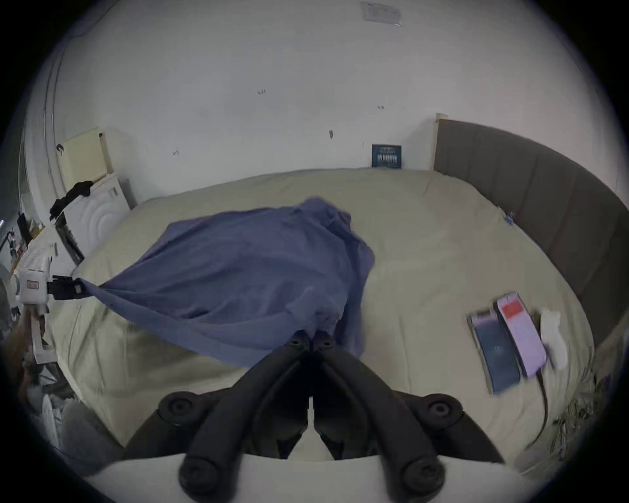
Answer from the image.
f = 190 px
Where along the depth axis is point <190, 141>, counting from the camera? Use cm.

91 cm

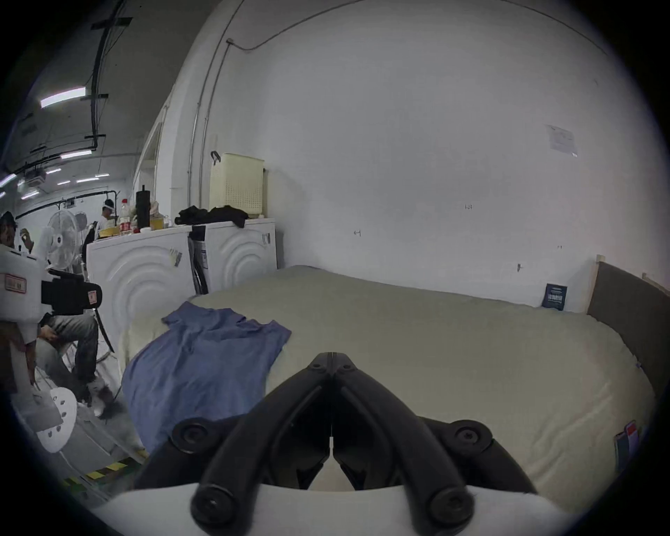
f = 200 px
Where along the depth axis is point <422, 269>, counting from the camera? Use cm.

109 cm

